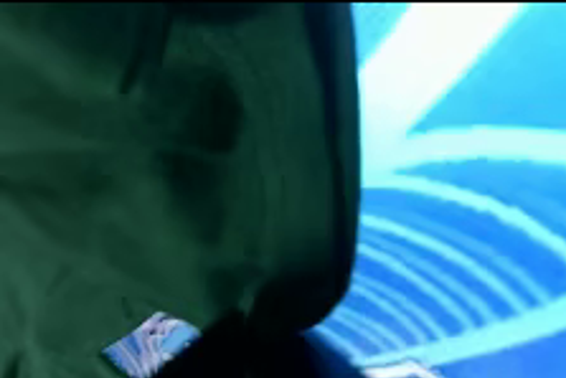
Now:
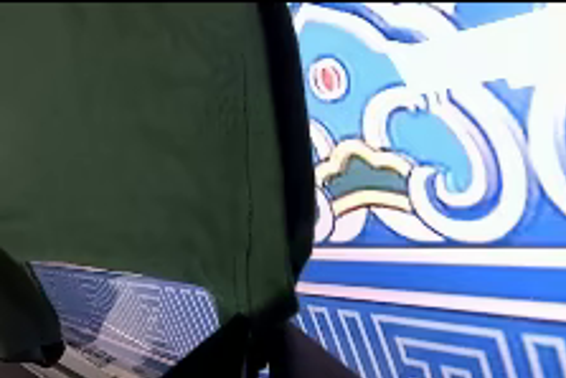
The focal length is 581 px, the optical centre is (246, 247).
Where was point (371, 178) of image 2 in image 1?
out of view
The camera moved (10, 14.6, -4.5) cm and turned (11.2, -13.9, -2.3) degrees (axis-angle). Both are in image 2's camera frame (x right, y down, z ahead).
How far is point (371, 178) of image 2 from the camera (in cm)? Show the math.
Match in image 1: out of view, so can't triangulate
Depth by eye ≈ 16.3 cm
